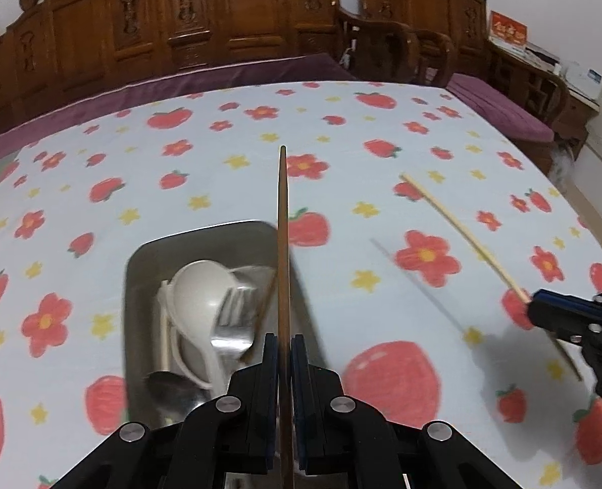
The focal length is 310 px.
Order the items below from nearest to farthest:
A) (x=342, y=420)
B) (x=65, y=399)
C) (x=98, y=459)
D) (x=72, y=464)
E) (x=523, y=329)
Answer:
(x=98, y=459)
(x=342, y=420)
(x=72, y=464)
(x=65, y=399)
(x=523, y=329)

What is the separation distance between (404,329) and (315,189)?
0.184 meters

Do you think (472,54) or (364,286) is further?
(472,54)

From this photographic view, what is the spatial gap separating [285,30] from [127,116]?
82.8cm

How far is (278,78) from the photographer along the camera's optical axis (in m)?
0.902

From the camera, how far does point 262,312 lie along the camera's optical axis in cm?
23.9

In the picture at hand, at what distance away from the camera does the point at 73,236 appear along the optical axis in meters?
0.291

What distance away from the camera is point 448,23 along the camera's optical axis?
3.503 ft

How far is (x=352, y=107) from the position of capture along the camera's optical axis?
1.671 feet

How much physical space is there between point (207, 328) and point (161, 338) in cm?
5.1

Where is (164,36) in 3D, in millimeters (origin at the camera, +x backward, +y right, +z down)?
(-901, -497, -805)

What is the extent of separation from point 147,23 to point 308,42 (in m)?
0.632

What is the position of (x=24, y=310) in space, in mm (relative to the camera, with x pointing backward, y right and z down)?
(-223, -287, 63)

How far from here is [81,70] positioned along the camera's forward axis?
85.7cm

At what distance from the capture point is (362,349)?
0.228 m

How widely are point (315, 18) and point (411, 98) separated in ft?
2.443

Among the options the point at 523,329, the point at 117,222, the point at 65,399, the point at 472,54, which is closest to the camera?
the point at 65,399

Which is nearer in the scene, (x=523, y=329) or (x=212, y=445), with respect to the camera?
(x=212, y=445)

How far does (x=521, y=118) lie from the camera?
865 millimetres

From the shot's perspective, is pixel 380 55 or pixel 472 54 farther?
pixel 472 54

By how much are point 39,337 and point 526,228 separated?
0.575 meters

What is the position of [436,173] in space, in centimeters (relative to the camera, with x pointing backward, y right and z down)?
(-39.1, 18.6, -9.9)

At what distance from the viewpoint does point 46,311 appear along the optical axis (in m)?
0.226
